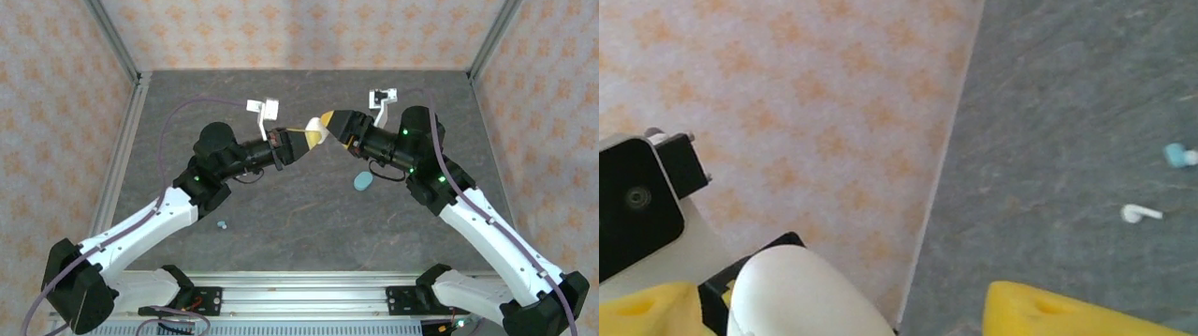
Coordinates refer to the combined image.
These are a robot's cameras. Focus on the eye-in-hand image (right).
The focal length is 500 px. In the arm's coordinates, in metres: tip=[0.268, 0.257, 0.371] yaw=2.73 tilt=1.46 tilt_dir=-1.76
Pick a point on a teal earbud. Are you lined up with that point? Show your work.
Teal earbud: pixel (1181, 157)
Spot straight below the gripper: (868, 311)
Offset right in the picture ~ -0.054 m, after correcting for the viewing angle (in raw pixels, the point is right of the landing spot)
Offset up in the picture ~ 0.241 m
Picture right, in the arm's axes = (cos(yaw), sin(yaw)) = (cos(2.73), sin(2.73)) = (-0.916, 0.400)
Picture up, in the arm's axes = (-sin(yaw), cos(yaw)) = (-0.400, -0.916)
Move = offset right * picture right + offset up * picture up = -0.054 * (-0.916, 0.400) + 0.241 * (-0.400, -0.916) = (-0.047, -0.242) m
New position = tip + move = (0.268, 0.257) + (-0.047, -0.242) = (0.221, 0.015) m
Distance to move = sqrt((-0.047)**2 + (-0.242)**2) = 0.247 m
Lined up (within 0.02 m)? 0.247 >= 0.02, so no
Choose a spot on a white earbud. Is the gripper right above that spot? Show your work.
White earbud: pixel (1141, 213)
Spot straight below the gripper: (868, 311)
Offset right in the picture ~ -0.108 m, after correcting for the viewing angle (in raw pixels, the point is right of the landing spot)
Offset up in the picture ~ 0.223 m
Picture right, in the arm's axes = (cos(yaw), sin(yaw)) = (cos(2.73), sin(2.73)) = (-0.916, 0.400)
Picture up, in the arm's axes = (-sin(yaw), cos(yaw)) = (-0.400, -0.916)
Move = offset right * picture right + offset up * picture up = -0.108 * (-0.916, 0.400) + 0.223 * (-0.400, -0.916) = (0.010, -0.247) m
New position = tip + move = (0.268, 0.257) + (0.010, -0.247) = (0.278, 0.010) m
Distance to move = sqrt(0.010**2 + (-0.247)**2) = 0.247 m
Lined up (within 0.02 m)? 0.247 >= 0.02, so no
